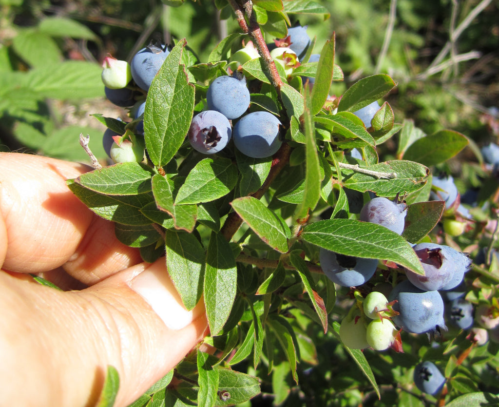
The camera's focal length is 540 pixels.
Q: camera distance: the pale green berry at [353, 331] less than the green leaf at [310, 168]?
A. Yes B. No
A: B
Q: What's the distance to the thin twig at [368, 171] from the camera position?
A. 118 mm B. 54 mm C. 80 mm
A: A
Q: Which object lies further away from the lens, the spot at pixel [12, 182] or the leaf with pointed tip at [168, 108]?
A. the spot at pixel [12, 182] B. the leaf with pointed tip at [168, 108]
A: A
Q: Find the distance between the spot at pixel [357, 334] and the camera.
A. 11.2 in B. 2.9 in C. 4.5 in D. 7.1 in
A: C
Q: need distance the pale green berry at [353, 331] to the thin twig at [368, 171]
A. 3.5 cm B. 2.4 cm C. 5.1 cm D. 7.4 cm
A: A
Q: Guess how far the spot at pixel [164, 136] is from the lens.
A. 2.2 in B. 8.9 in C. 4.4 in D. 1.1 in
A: C
